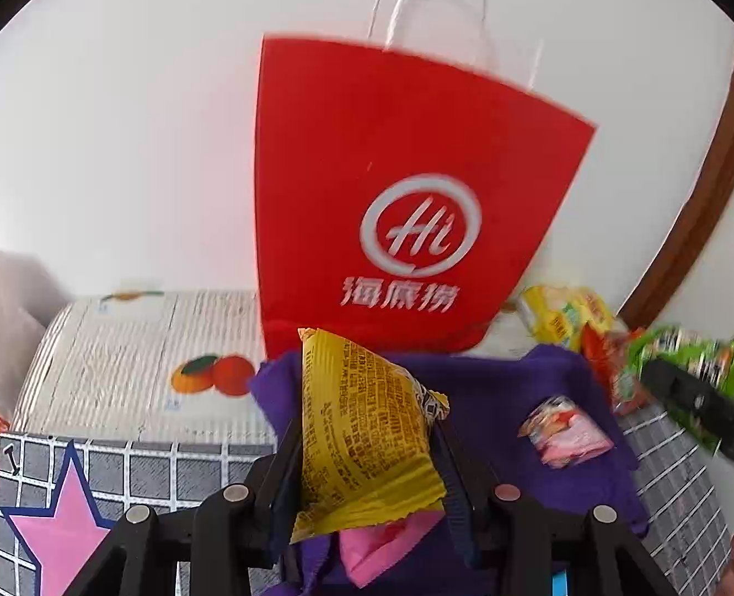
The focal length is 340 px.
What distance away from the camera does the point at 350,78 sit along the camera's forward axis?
0.499ft

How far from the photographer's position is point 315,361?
111 mm

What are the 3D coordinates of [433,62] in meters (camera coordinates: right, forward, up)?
(0.035, 0.150, 0.131)

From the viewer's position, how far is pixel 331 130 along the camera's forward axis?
172mm

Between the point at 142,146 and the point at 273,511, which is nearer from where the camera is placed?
the point at 273,511

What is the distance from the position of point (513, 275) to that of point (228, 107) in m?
0.290

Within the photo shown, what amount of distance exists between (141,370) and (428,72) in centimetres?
33.3

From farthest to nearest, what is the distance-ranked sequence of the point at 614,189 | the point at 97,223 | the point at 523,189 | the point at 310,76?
the point at 614,189 → the point at 97,223 → the point at 523,189 → the point at 310,76

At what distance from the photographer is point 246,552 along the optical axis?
5.5cm

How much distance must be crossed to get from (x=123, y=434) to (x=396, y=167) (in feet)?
0.960

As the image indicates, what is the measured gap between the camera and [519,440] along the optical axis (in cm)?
27.6

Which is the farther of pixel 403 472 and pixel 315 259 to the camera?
pixel 315 259

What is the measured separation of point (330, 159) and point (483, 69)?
203 mm

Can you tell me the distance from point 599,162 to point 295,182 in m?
0.387

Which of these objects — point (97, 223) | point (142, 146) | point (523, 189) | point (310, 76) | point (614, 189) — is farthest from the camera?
point (614, 189)

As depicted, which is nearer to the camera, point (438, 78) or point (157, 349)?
point (438, 78)

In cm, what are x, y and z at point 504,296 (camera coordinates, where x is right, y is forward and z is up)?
(12.7, 29.5, 0.3)

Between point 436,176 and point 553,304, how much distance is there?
0.923 feet

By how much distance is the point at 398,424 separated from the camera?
91mm

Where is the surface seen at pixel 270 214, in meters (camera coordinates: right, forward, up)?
(-0.061, 0.206, 0.055)

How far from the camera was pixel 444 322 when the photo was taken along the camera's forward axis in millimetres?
304

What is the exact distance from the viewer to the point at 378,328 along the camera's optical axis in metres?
0.299

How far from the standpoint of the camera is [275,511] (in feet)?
0.214
